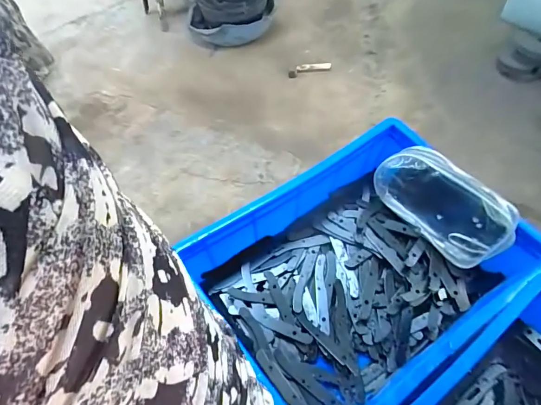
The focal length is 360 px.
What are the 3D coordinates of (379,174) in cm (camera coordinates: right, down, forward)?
(17.3, -4.5, 57.5)

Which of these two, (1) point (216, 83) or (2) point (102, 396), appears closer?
(2) point (102, 396)

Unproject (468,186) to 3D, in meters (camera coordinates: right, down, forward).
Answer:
(0.267, -0.021, 0.489)

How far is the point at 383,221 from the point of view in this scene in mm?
587

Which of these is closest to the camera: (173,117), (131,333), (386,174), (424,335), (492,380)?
(131,333)

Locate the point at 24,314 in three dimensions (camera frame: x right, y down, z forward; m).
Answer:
(-0.064, 0.029, 0.094)

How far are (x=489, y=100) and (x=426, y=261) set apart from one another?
5.125 ft

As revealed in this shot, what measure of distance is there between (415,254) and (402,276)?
3.9cm

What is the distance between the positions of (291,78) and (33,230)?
1.951m

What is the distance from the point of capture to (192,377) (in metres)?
0.144

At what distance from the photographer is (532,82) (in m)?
1.657

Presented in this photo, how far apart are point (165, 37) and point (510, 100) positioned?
1.970 metres

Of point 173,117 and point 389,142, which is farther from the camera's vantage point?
point 173,117

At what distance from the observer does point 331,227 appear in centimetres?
59.7

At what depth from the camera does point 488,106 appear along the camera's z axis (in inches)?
68.10

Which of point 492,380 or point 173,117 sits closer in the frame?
point 492,380

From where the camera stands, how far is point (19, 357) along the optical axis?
94mm

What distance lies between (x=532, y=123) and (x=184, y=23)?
76.18 inches

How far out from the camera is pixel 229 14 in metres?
1.950

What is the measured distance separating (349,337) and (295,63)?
1740 millimetres

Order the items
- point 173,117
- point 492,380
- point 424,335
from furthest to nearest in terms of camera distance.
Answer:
1. point 173,117
2. point 424,335
3. point 492,380

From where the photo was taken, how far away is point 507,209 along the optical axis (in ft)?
1.600

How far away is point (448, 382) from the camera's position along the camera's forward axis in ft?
1.244
